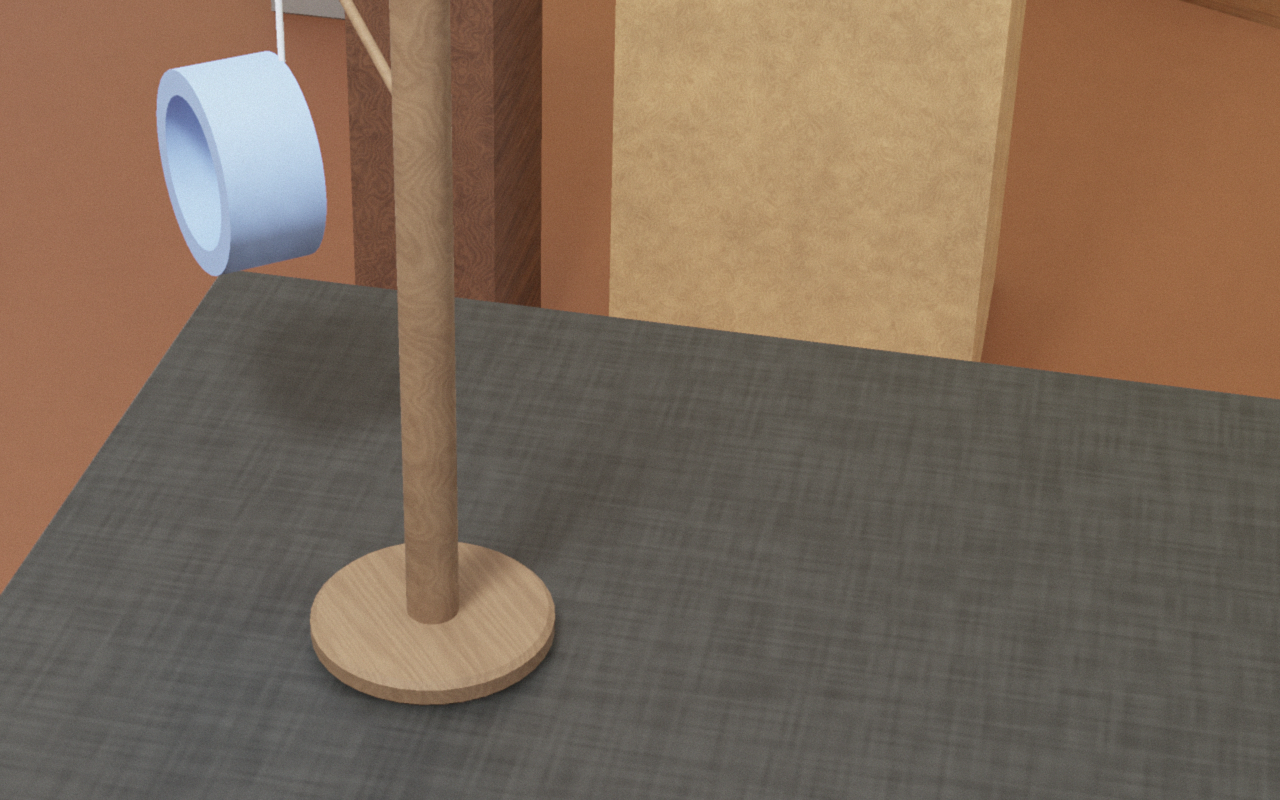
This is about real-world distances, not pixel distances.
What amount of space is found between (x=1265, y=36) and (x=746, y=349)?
7.213 ft

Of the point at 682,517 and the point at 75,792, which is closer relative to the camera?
the point at 75,792

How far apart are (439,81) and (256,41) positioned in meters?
2.363

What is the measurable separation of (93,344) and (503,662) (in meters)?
1.627

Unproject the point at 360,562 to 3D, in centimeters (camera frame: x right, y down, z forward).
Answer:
(-13.5, 7.9, 125.4)

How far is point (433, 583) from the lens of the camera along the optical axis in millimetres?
1202

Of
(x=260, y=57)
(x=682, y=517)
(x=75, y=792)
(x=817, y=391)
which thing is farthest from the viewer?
(x=817, y=391)

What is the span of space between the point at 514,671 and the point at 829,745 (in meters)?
0.148

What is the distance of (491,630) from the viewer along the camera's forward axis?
1.212 m

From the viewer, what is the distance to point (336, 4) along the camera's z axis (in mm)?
3419

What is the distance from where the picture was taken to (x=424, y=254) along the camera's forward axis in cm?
110.8

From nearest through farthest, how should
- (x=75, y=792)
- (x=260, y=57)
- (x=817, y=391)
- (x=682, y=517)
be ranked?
(x=75, y=792), (x=260, y=57), (x=682, y=517), (x=817, y=391)

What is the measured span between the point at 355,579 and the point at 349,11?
0.280 metres

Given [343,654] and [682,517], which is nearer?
[343,654]

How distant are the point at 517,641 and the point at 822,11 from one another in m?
1.161

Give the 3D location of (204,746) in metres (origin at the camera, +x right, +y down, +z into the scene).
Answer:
(-0.195, 0.155, 1.158)

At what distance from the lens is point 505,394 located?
4.631 ft

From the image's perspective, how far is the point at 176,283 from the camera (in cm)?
283.8

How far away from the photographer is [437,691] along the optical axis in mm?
1179

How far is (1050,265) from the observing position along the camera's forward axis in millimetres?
2921

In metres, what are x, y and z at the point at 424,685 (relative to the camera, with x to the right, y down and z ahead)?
(-0.098, 0.130, 1.178)

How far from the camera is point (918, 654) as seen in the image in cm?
122.7
